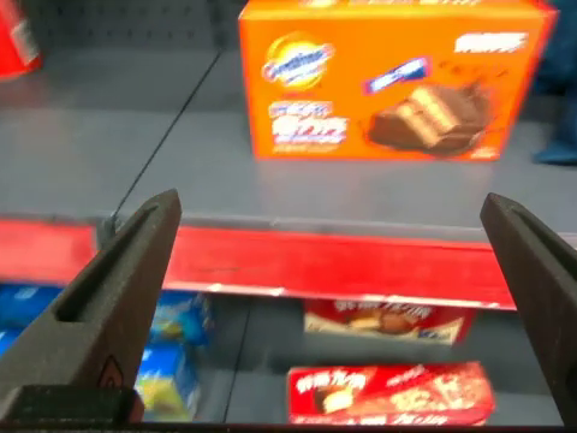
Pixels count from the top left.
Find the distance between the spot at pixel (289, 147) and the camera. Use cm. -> About 29.3 cm.
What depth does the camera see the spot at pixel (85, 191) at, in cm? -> The depth is 27.9 cm.
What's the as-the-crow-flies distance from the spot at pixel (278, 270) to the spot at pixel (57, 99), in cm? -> I get 30.2 cm.
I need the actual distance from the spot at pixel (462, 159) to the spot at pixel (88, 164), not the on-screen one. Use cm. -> Around 28.2 cm.
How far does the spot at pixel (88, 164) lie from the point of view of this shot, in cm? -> It's 30.6 cm away.
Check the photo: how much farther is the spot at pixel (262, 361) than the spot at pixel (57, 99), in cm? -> Something like 23.4 cm.
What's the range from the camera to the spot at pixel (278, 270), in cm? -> 25.1 cm or so.
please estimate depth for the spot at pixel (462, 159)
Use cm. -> It's 28.4 cm away.
